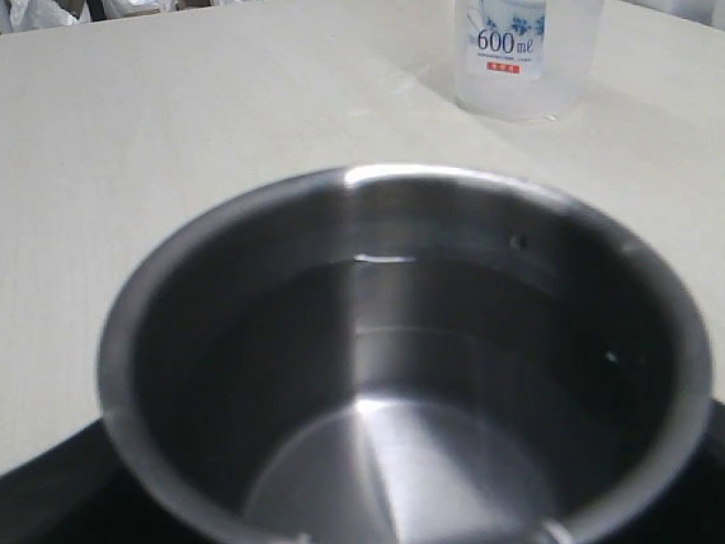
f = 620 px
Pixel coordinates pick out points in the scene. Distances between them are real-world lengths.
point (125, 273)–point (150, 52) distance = 26.3 cm
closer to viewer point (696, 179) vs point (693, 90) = point (696, 179)
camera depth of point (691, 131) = 31.2 cm
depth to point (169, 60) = 42.6 cm
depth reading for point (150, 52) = 43.9 cm
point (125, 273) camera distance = 23.5 cm
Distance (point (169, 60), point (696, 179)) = 33.4 cm
